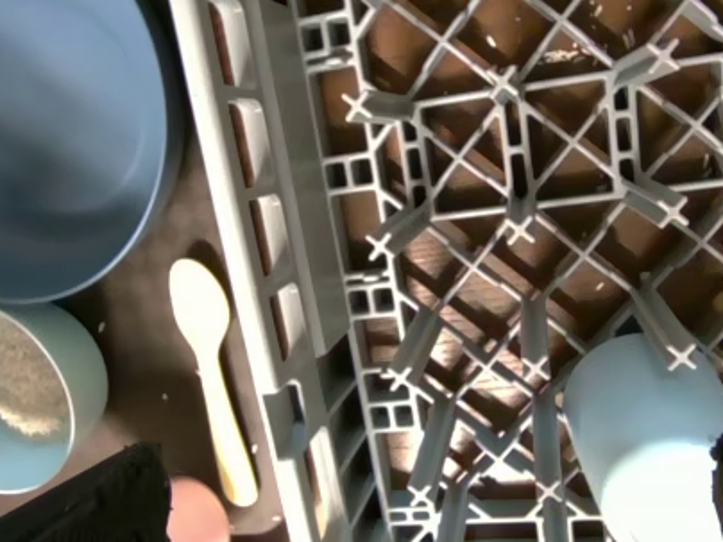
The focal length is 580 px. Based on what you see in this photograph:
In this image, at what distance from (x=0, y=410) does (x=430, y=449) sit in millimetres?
295

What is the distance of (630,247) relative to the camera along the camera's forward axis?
0.276 metres

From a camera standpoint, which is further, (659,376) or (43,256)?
(43,256)

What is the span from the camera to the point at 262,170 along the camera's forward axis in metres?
0.246

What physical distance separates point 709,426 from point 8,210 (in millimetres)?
387

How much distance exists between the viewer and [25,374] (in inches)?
15.75

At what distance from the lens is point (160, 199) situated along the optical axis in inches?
11.90

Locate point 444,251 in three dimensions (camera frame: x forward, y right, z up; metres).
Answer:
(0.300, 0.044, 0.010)

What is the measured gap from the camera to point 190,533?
0.355 meters

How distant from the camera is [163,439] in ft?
1.258

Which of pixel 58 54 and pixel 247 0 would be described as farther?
pixel 58 54

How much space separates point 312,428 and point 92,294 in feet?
0.607

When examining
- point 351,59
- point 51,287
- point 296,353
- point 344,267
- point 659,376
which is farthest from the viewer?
point 51,287

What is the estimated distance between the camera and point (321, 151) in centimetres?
29.9

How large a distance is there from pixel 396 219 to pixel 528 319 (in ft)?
0.262

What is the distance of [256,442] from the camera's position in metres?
0.364

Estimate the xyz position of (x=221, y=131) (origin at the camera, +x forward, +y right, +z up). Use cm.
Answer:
(22.2, -5.1, 5.1)

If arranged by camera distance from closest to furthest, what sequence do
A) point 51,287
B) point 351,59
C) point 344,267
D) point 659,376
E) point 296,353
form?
1. point 659,376
2. point 296,353
3. point 351,59
4. point 344,267
5. point 51,287

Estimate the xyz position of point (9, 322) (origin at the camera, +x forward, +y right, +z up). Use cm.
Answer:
(38.4, -21.6, -3.2)

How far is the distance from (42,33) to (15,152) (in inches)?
2.79

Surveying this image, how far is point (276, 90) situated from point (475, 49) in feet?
0.317

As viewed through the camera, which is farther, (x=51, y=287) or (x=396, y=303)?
(x=51, y=287)

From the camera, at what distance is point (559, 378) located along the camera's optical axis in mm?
296
